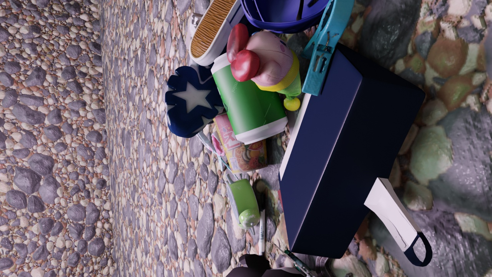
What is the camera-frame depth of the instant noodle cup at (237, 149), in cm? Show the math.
Edges: (225, 113), (247, 171)
Physical size across the view ≈ 11.5 cm
Apparent size = √((247 − 225)² + (171 − 113)²) = 62 px
Focal length ≈ 350 px
Distance from the camera = focal length × physical size ÷ apparent size = 350 × 11.5 ÷ 62 = 64.9 cm
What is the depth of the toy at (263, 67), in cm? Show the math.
Edges: (227, 43), (301, 86)
Physical size across the view ≈ 12.0 cm
Apparent size = √((301 − 227)² + (86 − 43)²) = 86 px
Distance from the camera = focal length × physical size ÷ apparent size = 350 × 12.0 ÷ 86 = 48.8 cm
